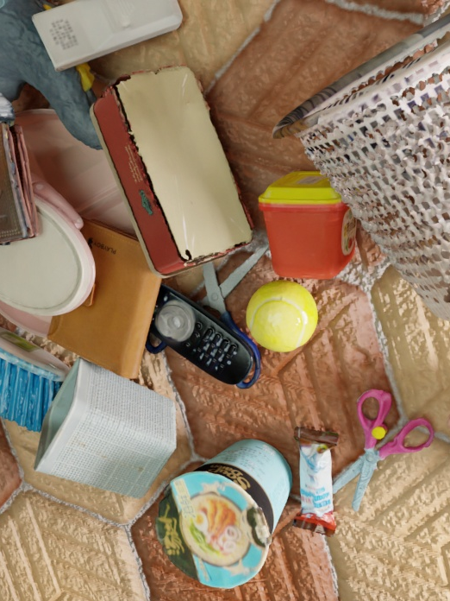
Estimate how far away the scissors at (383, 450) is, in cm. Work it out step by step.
Opposite edges: (428, 420), (353, 509)
Real span parallel to the image plane ~ 11.0 cm
Apparent span = sqrt((428 - 353)**2 + (509 - 420)**2) = 116 px
Focal length ~ 790 px
Depth = focal length * real span / apparent span = 790 * 11.0 / 116 = 74.9 cm
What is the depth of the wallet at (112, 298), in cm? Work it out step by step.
Opposite edges: (132, 237), (89, 361)
Real span parallel to the image plane ~ 12.5 cm
Apparent span = sqrt((132 - 89)**2 + (361 - 237)**2) = 131 px
Depth = focal length * real span / apparent span = 790 * 12.5 / 131 = 75.4 cm
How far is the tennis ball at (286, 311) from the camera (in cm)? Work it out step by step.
Opposite edges: (245, 316), (318, 316)
Real span parallel to the image plane ~ 6.6 cm
Apparent span = 318 - 245 = 73 px
Depth = focal length * real span / apparent span = 790 * 6.6 / 73 = 71.4 cm
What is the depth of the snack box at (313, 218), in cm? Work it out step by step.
Opposite edges: (307, 170), (307, 278)
Real span parallel to the image plane ~ 9.2 cm
Apparent span = 278 - 170 = 108 px
Depth = focal length * real span / apparent span = 790 * 9.2 / 108 = 67.3 cm
